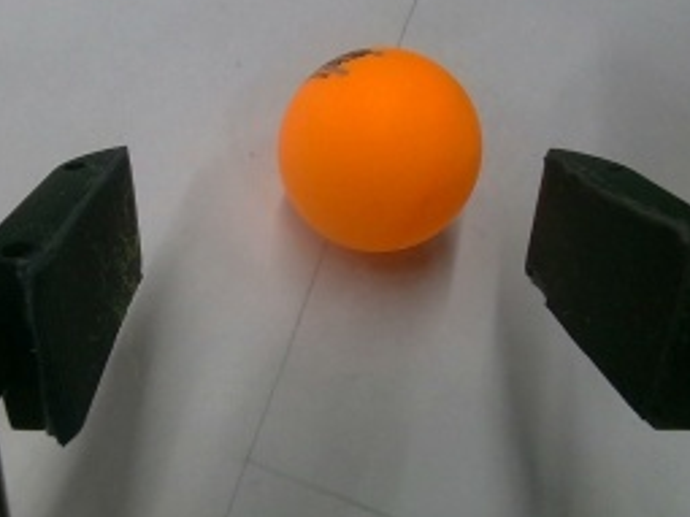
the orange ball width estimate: 3.7 cm
